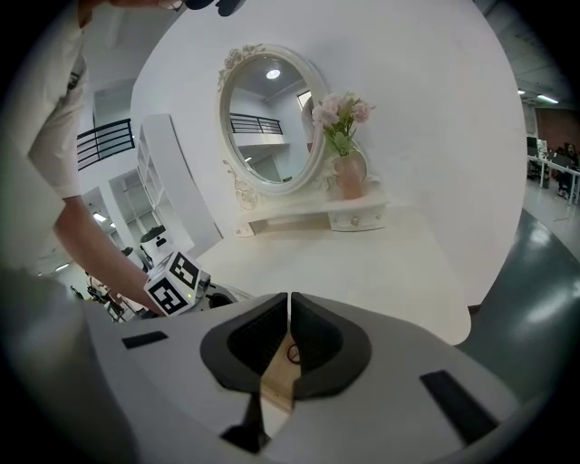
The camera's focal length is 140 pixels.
lens-to-point at column 327, row 201 distance - 47 cm
the tabletop at column 362, row 267 depth from viewpoint - 28 cm
distant one of the small shelf at column 313, row 217, the point at column 337, row 133 - the small shelf at column 313, row 217
